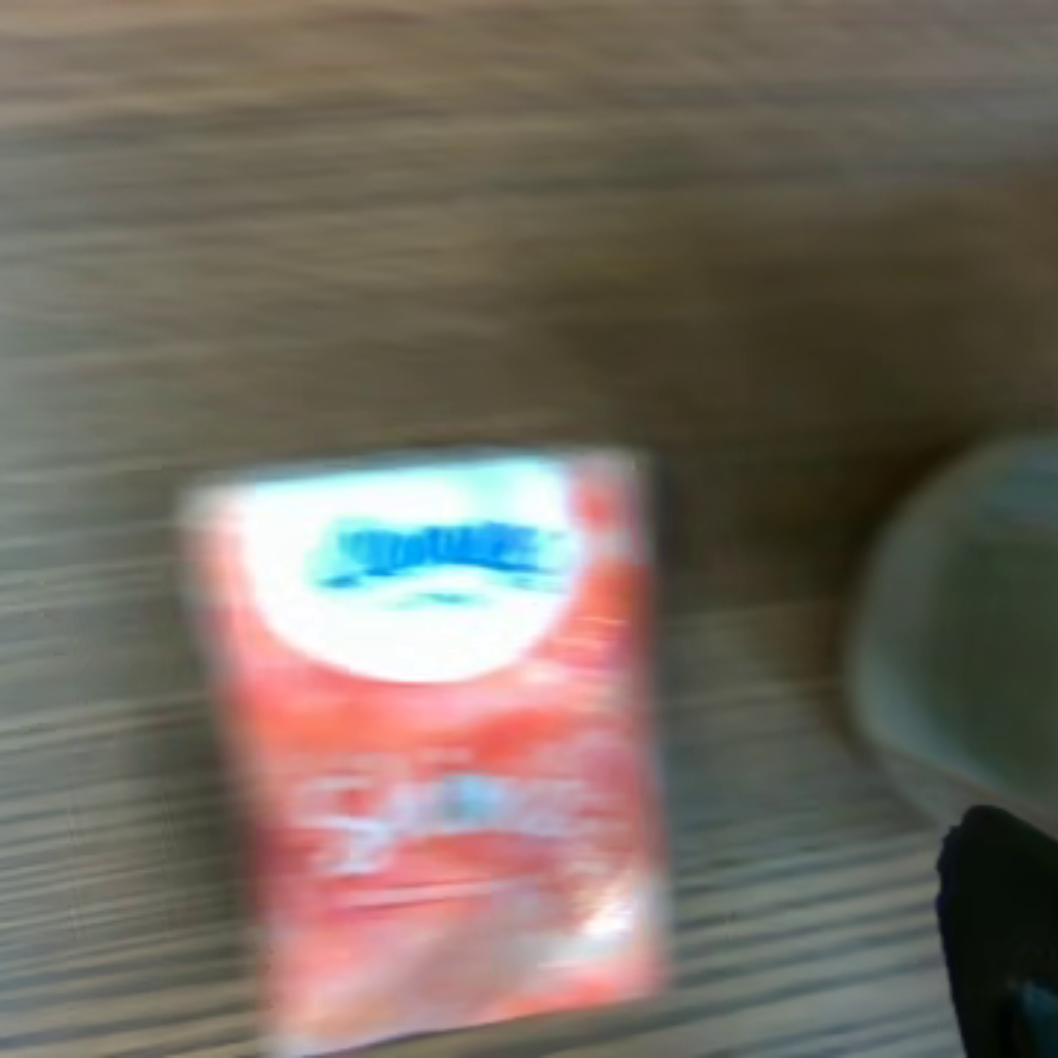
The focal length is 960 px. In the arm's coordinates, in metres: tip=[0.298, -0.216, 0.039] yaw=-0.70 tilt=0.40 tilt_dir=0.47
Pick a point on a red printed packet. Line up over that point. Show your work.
Red printed packet: pixel (421, 586)
Going straight down, the gripper lands at: (411, 794)
Gap right in the image: about 0.001 m
Gap up in the image: about 0.025 m
Image right, in the arm's axes = (cos(yaw), sin(yaw)) = (cos(-0.70), sin(-0.70)) = (0.765, -0.644)
Image up, in the arm's axes = (-sin(yaw), cos(yaw)) = (0.644, 0.765)
Move = gap right * image right + gap up * image up = 0.001 * (0.765, -0.644) + 0.025 * (0.644, 0.765) = (0.017, 0.018) m
New position = tip + move = (0.298, -0.216) + (0.017, 0.018) = (0.315, -0.198) m
Distance to move = sqrt(0.017^2 + 0.018^2) = 0.025 m
Lined up already (within 0.02 m)? 0.025 >= 0.02, so no
